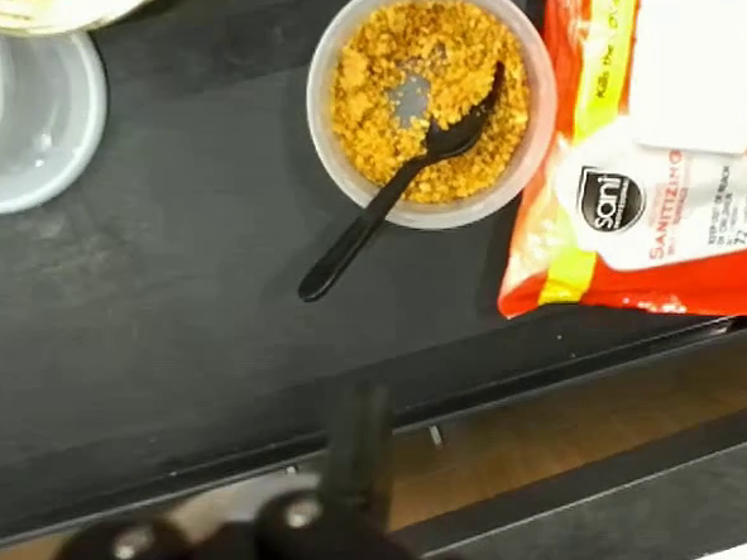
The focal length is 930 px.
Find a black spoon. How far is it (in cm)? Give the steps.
Position in the image: (451, 139)
Edges: (298, 289), (502, 85)
Size in pixels = √((502 − 298)² + (289 − 85)²) = 288 px
Physical size ≈ 15.1 cm
Depth = focal length × physical size / size in pixels = 930 × 15.1 / 288 = 48.8 cm
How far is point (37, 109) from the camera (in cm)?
45.4
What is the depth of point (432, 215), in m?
0.488
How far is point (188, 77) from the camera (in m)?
0.463
